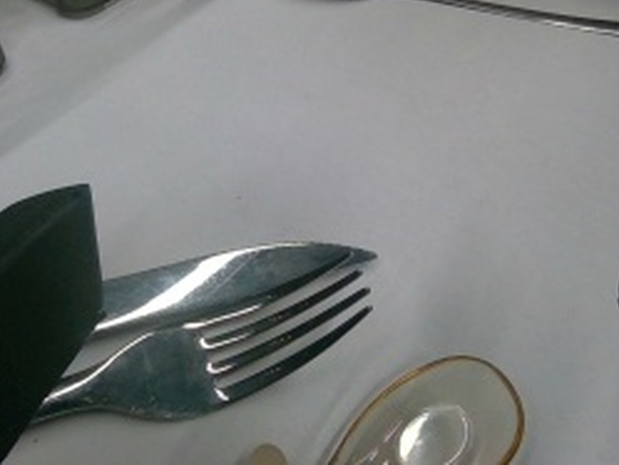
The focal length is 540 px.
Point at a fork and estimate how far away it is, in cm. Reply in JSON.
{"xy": [162, 381], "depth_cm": 12.6}
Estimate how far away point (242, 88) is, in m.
0.199
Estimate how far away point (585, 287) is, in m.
0.157
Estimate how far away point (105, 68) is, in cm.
19.9
